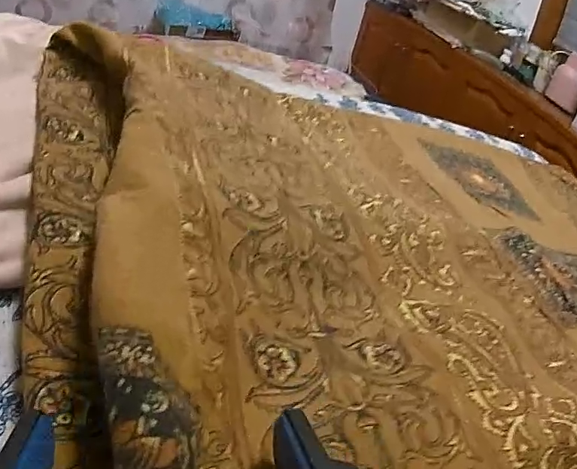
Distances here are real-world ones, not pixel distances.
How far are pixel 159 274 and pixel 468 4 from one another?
1.951 metres

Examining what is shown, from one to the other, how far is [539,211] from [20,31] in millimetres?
441

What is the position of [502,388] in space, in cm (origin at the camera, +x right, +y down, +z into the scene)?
(9.3, 5.7, 17.3)

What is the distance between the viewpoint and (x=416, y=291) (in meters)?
0.208

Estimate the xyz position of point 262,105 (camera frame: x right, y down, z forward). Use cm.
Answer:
(-1.4, -8.7, 30.9)

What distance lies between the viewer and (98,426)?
0.108 m

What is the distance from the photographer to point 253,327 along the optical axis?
0.151 metres

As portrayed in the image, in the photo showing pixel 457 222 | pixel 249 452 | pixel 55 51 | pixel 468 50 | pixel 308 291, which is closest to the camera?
pixel 249 452

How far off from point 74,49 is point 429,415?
0.863 ft

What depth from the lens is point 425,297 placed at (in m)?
0.207

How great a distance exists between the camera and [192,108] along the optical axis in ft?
0.790

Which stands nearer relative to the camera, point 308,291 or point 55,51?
point 308,291

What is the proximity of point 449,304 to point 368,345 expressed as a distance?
2.45 inches

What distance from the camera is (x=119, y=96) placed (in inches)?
8.69

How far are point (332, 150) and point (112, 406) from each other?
237mm

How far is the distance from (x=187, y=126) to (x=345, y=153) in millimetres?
122

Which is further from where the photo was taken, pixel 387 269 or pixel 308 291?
pixel 387 269

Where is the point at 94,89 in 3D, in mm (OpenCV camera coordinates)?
(-97, -80, 224)

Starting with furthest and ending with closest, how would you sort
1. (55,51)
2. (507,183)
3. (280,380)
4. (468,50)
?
(468,50)
(507,183)
(55,51)
(280,380)

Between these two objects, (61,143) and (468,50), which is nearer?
(61,143)

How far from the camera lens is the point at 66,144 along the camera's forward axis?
0.189m

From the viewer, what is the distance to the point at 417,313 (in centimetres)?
19.5

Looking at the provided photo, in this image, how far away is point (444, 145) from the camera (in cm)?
40.5
